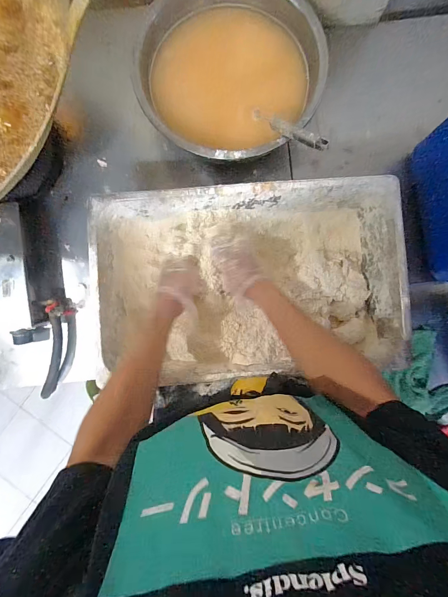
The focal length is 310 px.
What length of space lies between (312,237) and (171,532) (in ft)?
1.873

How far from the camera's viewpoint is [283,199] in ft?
1.839

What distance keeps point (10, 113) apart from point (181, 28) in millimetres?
360

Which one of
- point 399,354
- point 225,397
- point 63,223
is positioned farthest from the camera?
point 63,223

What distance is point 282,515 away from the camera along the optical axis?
208mm

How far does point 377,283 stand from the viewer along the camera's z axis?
0.579 m

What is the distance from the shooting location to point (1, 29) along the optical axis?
38.5 cm

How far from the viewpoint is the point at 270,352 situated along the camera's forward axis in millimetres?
563

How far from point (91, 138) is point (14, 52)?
10.00 inches

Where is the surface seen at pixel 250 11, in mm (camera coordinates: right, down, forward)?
(47, -508, 552)

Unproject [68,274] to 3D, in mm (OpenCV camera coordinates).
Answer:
(-335, -51, 670)

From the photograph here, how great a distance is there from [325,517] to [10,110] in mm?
530

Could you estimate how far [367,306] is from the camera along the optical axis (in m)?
0.617

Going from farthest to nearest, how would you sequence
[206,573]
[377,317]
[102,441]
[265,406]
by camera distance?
1. [377,317]
2. [102,441]
3. [265,406]
4. [206,573]

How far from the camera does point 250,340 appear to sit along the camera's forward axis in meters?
0.580

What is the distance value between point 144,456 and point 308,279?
0.406m

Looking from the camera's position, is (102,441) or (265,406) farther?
(102,441)

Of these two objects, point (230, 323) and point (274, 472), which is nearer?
point (274, 472)

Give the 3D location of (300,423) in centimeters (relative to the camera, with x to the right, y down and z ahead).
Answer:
(7.3, 11.9, 29.7)

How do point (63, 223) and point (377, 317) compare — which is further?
point (63, 223)

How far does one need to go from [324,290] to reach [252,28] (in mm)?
489

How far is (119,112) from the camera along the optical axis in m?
0.638

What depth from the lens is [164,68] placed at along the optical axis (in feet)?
1.890
